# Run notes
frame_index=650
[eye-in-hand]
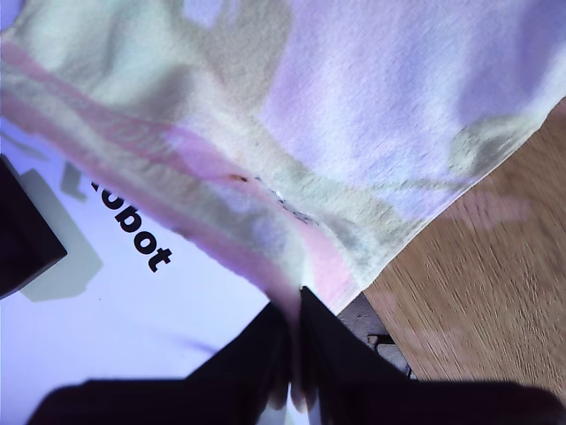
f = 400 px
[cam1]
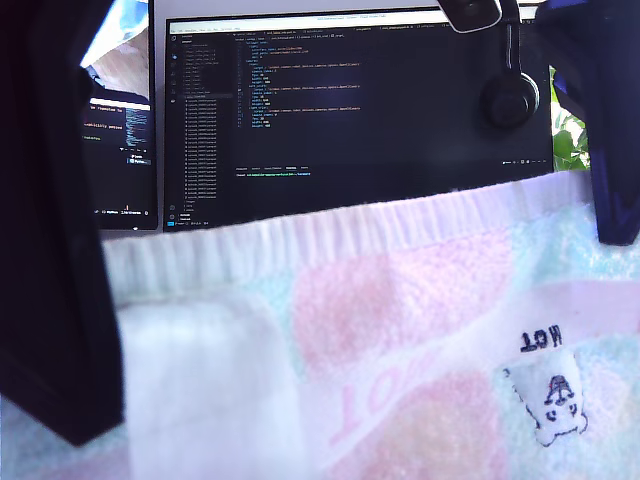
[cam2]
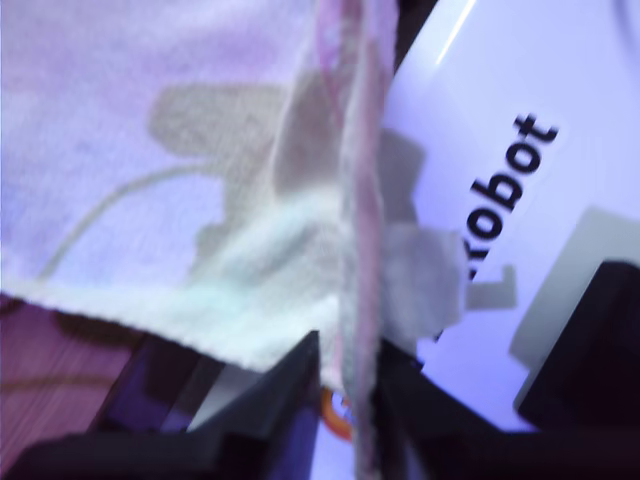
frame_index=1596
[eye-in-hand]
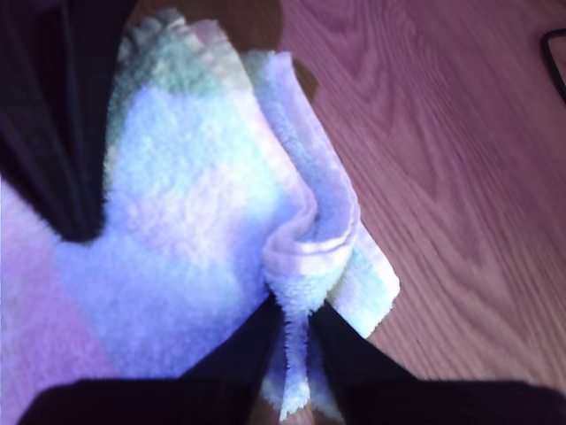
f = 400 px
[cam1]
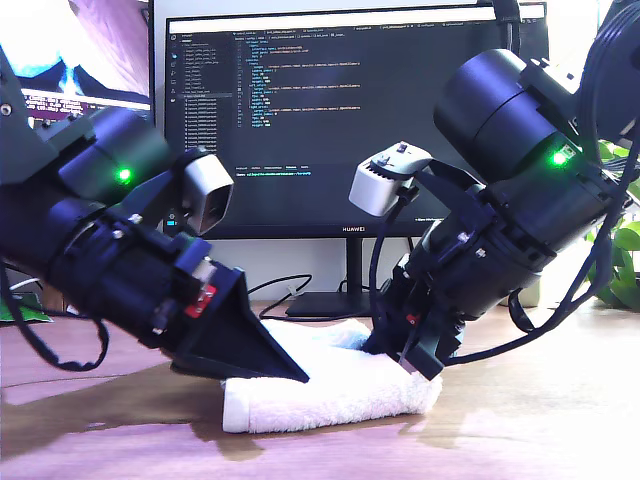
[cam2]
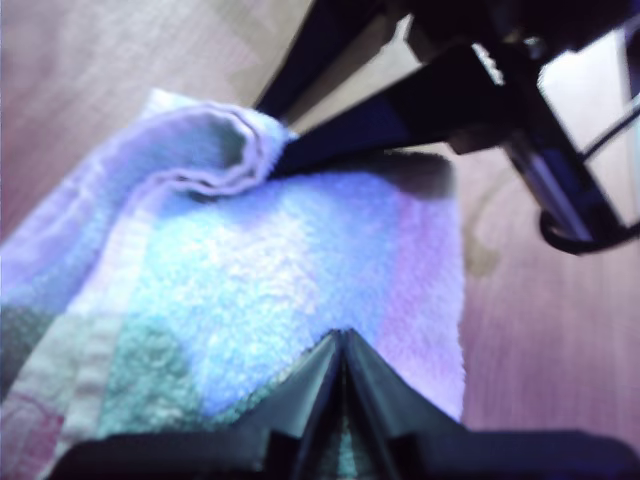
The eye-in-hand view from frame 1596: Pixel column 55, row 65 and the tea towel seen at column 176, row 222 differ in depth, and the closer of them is pixel column 55, row 65.
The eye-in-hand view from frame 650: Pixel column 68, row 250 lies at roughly twenty-seven centimetres from the camera.
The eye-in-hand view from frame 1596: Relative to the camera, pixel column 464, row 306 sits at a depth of seventeen centimetres.
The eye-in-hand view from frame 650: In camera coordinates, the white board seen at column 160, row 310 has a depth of twenty-six centimetres.
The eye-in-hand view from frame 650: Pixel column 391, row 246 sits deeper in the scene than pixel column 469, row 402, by sixteen centimetres.
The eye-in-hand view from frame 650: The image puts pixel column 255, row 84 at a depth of twenty-one centimetres.
